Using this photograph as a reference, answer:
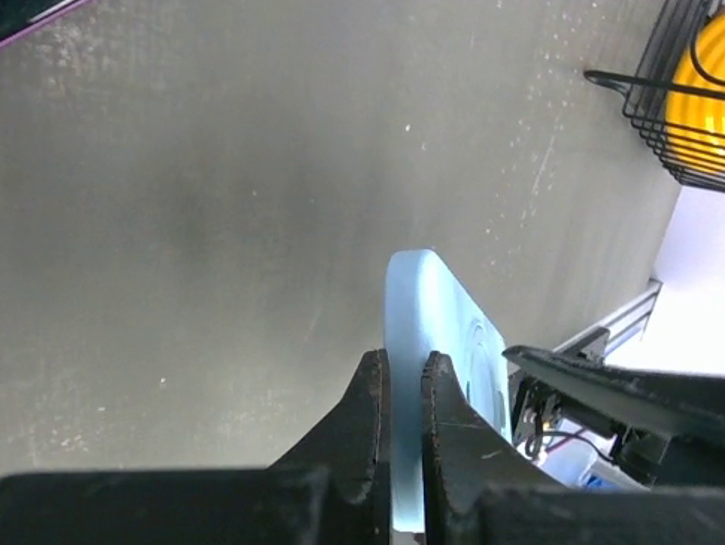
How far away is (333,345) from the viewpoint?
0.889 feet

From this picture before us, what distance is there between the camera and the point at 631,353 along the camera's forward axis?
790mm

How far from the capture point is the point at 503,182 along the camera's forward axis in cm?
33.6

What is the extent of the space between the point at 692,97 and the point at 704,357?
1.531ft

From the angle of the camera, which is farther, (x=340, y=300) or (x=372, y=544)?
(x=340, y=300)

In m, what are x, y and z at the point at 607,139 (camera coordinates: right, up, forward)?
(0.188, 0.102, 0.435)

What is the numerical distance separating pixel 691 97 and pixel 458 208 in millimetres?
243

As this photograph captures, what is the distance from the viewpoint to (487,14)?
0.873ft

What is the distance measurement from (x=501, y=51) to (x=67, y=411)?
0.798 ft

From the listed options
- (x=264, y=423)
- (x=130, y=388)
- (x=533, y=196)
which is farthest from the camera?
(x=533, y=196)

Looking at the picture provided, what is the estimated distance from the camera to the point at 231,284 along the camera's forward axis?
8.37 inches

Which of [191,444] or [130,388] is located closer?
[130,388]

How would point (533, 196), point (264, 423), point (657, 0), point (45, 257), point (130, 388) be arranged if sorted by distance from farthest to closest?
point (657, 0), point (533, 196), point (264, 423), point (130, 388), point (45, 257)

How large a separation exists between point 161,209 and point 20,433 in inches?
3.01

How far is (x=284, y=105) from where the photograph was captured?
0.20m

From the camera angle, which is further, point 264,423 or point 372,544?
point 264,423

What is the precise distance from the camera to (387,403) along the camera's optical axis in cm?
10.8

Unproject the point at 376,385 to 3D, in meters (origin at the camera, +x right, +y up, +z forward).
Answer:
(0.003, -0.023, 0.116)

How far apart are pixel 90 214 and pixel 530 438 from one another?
1.467ft

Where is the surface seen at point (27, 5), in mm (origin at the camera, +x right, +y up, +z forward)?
(-71, 57, 131)

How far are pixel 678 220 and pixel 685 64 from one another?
0.37 meters

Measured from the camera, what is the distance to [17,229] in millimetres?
153

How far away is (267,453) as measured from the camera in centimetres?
26.4
